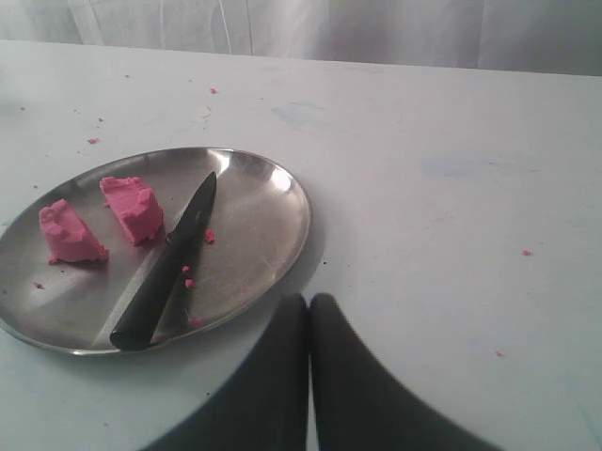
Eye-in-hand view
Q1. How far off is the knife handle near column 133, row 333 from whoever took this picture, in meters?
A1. 0.293 m

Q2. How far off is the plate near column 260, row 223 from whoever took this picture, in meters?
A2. 0.417 m

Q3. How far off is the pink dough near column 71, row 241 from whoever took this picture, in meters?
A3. 0.372 m

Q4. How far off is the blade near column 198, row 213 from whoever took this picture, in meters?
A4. 0.420 m

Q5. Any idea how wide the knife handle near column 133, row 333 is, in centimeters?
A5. 2.3 cm

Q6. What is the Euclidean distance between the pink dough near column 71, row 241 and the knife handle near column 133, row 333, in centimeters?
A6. 12.2 cm

